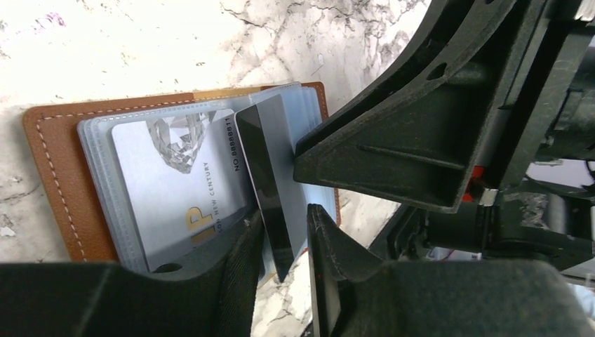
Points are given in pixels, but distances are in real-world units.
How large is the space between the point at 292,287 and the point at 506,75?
0.520 feet

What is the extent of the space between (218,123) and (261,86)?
46 mm

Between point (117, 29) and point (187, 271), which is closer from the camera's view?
point (187, 271)

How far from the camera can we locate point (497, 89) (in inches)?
4.75

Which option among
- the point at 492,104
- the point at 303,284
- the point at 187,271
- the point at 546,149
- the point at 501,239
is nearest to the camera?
the point at 187,271

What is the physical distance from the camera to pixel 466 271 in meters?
0.033

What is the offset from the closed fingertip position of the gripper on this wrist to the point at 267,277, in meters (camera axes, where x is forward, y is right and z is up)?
(0.017, -0.011, -0.039)

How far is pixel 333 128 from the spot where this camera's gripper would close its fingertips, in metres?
0.054

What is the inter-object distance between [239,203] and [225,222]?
11 mm

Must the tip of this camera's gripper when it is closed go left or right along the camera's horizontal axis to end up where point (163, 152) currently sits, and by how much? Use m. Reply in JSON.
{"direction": "left", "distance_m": 0.043}

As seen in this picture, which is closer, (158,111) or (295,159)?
(158,111)

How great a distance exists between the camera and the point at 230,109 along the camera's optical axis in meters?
0.135

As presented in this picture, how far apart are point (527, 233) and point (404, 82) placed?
0.711 ft

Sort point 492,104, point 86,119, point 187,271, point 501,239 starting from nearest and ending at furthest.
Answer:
point 187,271, point 86,119, point 492,104, point 501,239

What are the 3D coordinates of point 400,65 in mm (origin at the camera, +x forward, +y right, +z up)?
(159, 53, 56)

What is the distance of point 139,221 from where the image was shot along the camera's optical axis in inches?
4.19

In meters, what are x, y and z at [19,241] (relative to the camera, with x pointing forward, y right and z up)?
(0.091, -0.085, -0.021)

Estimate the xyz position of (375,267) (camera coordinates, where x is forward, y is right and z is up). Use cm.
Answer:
(7.3, 1.8, -2.3)

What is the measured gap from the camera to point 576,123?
134 millimetres

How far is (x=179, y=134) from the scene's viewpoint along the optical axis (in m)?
0.116

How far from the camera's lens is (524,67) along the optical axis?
11.8 cm

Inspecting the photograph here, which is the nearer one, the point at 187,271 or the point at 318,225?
the point at 187,271

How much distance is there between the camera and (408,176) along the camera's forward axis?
151 millimetres

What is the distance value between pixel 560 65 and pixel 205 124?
0.461 ft

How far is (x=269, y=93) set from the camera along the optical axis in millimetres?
156

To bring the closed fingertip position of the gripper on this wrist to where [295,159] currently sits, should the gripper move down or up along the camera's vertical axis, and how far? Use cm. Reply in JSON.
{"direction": "up", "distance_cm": 2.6}

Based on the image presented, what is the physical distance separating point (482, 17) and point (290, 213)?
11.8 centimetres
